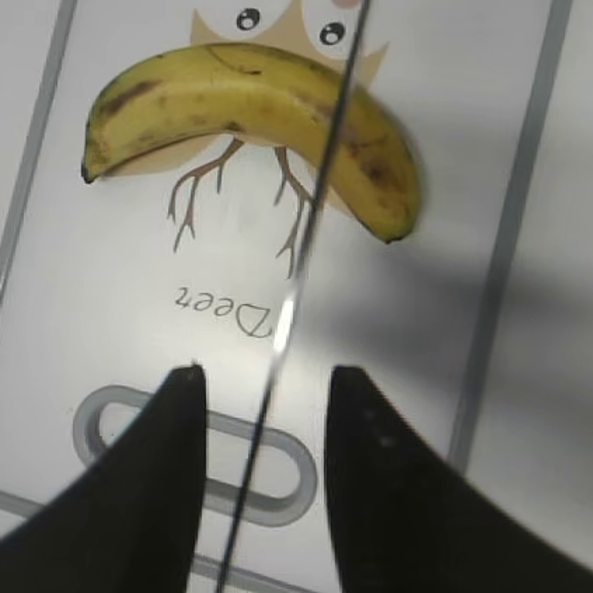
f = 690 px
How far must the end effector move forward until its tips are level with the banana located at column 255, row 91, in cm?
=> 16.6cm.
Tell me whether the hand should shift up or down, as the wrist camera sees it, to point at the banana located at column 255, row 91.
=> Up.
